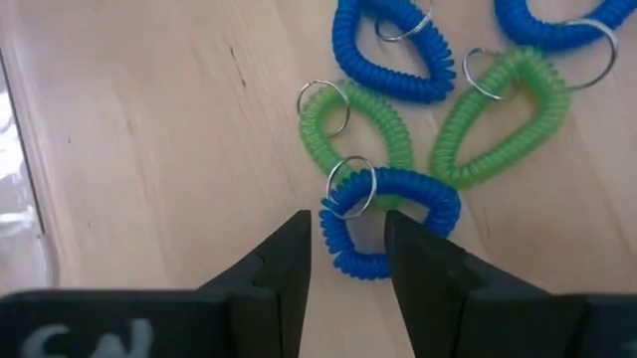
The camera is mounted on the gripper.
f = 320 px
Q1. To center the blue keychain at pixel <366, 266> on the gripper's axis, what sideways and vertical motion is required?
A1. 0.9 cm right / 2.1 cm down.

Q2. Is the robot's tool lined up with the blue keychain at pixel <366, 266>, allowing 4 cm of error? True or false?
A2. True.

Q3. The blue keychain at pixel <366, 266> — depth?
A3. 12.6 cm.

